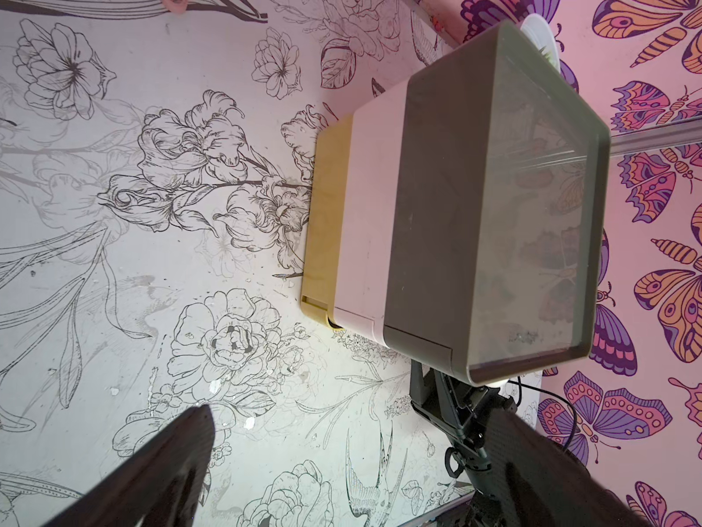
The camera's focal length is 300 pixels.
For the fingers to line up with the drawer at (482, 204), the hand should shift 7.5 cm right.
Ignoring sideways offset, the drawer at (482, 204) is ahead of the fingertips along the approach axis by 10.2 cm.
The vertical component of the drawer at (482, 204)'s offset from the gripper axis, in the wrist image, is 3.7 cm up.
